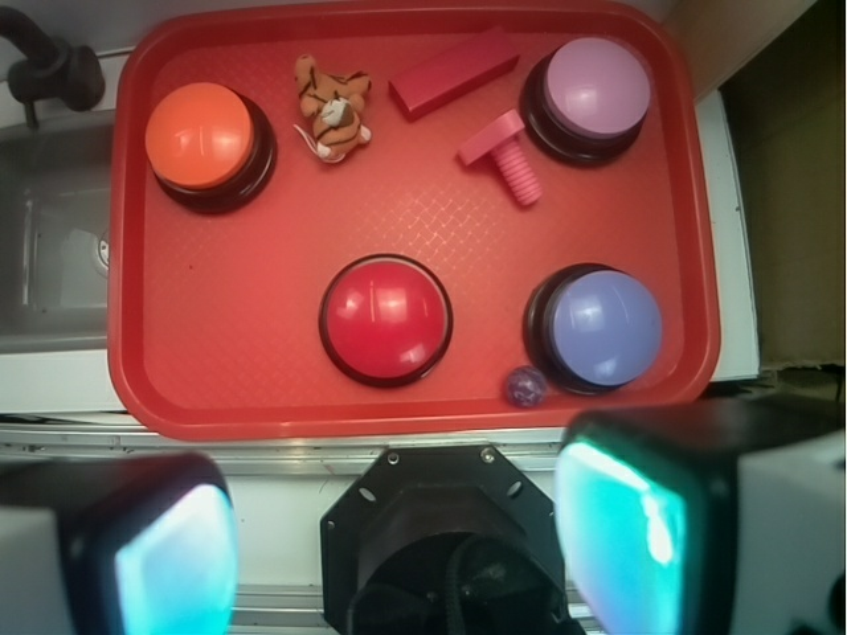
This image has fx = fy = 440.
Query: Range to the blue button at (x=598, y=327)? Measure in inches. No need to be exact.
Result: 10 inches
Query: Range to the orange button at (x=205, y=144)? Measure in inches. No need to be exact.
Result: 11 inches
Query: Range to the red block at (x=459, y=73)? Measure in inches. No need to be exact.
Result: 12 inches
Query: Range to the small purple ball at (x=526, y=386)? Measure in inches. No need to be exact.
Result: 11 inches
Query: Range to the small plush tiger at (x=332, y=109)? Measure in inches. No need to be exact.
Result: 11 inches
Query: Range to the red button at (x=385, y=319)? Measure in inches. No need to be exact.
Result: 10 inches
